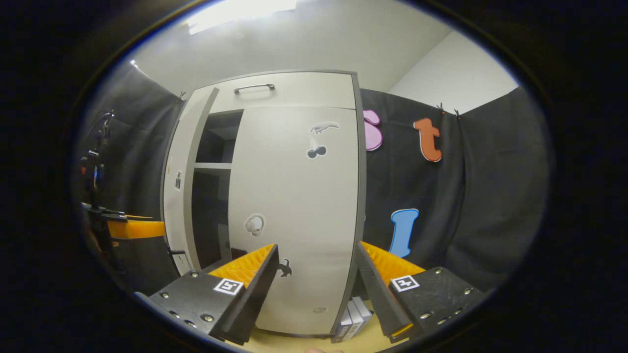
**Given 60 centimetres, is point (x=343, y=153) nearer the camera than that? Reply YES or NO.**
YES

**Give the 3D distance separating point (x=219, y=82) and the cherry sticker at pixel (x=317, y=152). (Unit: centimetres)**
43.3 centimetres

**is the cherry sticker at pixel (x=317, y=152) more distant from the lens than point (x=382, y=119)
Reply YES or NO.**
NO

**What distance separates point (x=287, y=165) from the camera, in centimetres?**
27.5 centimetres

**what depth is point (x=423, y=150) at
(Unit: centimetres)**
63.6 centimetres

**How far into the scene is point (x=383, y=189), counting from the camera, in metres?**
0.650 metres

